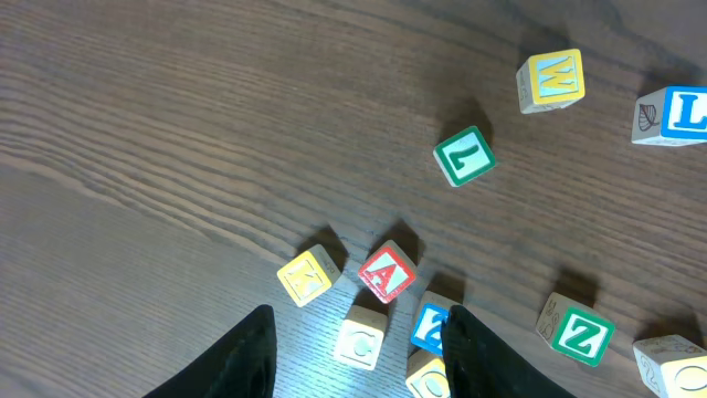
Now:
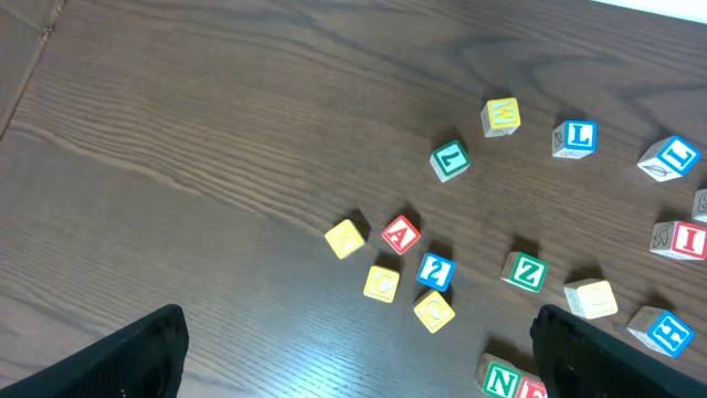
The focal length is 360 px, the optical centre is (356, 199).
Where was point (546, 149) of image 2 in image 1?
[622, 132]
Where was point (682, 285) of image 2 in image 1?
out of view
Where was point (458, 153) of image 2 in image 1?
[478, 147]
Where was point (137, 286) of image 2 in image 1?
[57, 323]
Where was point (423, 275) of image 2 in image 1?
[419, 335]
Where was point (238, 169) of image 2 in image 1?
[163, 169]
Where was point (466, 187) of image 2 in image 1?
[489, 193]
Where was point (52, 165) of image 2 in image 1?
out of view
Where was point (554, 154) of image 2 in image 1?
[635, 140]
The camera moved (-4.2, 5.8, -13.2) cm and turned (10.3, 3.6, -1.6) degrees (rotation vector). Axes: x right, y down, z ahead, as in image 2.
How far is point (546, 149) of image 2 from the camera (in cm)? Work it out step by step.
Match in image 1: (622, 132)
Lens distortion: small
With the camera's turn undone = (622, 132) rotated by (-10.3, -3.6, 1.6) degrees = (586, 206)
Shift in y = 206 - 149 = 57 px
Pixels from centre = 206 - 199 = 7 px
Depth = (focal length · move down - pixels from centre · move ahead) / shift = (360 · 5.8 - 7 · (-13.2)) / 57 = (2088 - (-92.4)) / 57 = 2180.4 / 57 = 38.3 cm
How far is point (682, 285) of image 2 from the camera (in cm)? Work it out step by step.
Match in image 1: out of view, so can't triangulate
Depth by eye ≈ 35.3 cm
